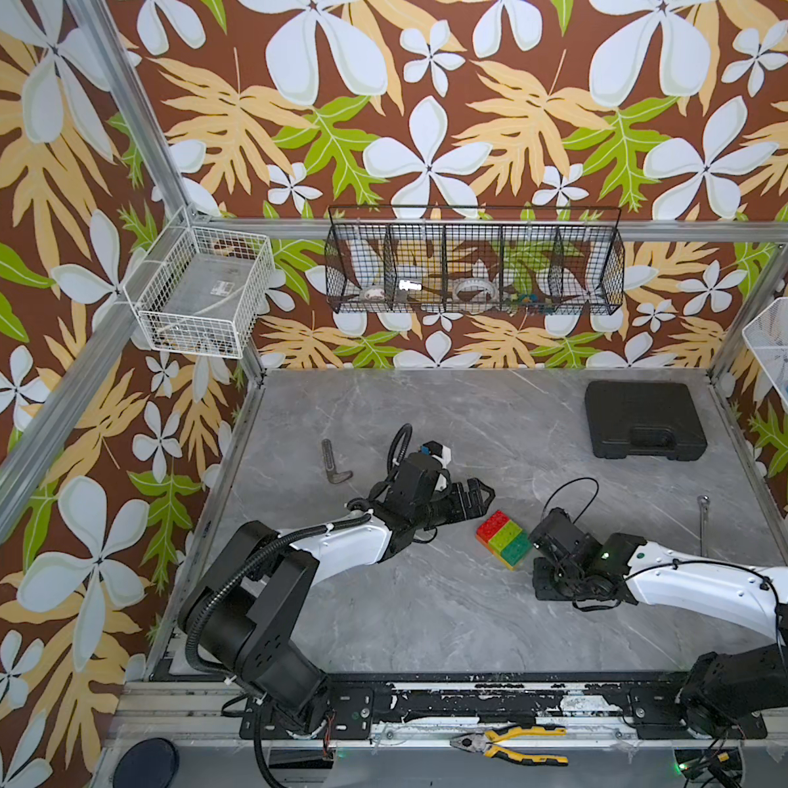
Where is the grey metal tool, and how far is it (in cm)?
(334, 477), 102.6 cm
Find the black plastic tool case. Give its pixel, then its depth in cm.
(668, 423), 104.8 cm
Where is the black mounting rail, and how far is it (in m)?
(626, 704), 0.770 m
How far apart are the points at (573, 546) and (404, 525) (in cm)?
24.4
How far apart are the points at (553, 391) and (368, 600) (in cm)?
65.6
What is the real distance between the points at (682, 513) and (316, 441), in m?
0.802
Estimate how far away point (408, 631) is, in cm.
84.3
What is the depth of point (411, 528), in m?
0.709
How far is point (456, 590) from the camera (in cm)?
88.3
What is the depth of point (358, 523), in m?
0.636
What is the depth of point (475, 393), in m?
1.192
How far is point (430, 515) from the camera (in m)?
0.777
